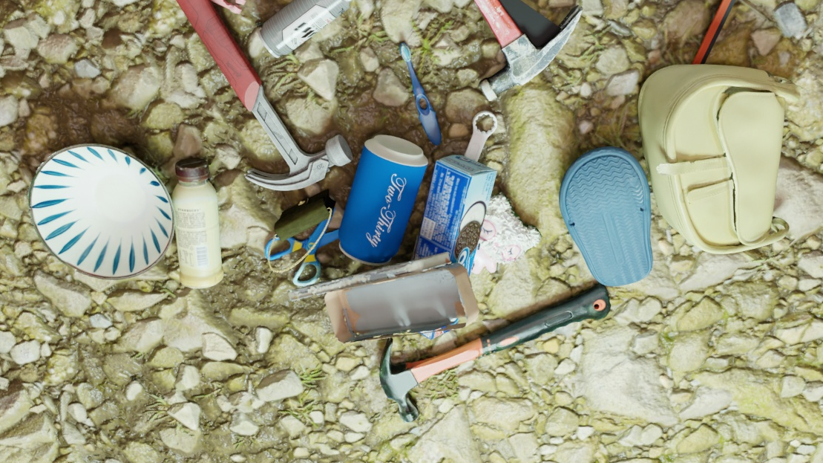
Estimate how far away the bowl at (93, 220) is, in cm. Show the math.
Edge pixels: (31, 213), (174, 213)
Real size ≈ 17.9 cm
Apparent size = 174 - 31 = 143 px
Focal length ≈ 680 px
Depth = focal length · real size / apparent size = 680 · 17.9 / 143 = 85.1 cm
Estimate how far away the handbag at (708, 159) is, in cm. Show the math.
Edge pixels: (718, 64), (718, 254)
Real size ≈ 22.1 cm
Apparent size = 254 - 64 = 190 px
Depth = focal length · real size / apparent size = 680 · 22.1 / 190 = 79.1 cm
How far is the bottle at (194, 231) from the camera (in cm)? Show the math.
Edge pixels: (191, 157), (201, 289)
Real size ≈ 16.7 cm
Apparent size = √((201 - 191)² + (289 - 157)²) = 132 px
Depth = focal length · real size / apparent size = 680 · 16.7 / 132 = 86.0 cm
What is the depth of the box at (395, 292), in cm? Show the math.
Edge pixels: (290, 298), (450, 259)
Real size ≈ 20.0 cm
Apparent size = √((450 - 290)² + (298 - 259)²) = 165 px
Depth = focal length · real size / apparent size = 680 · 20.0 / 165 = 82.4 cm
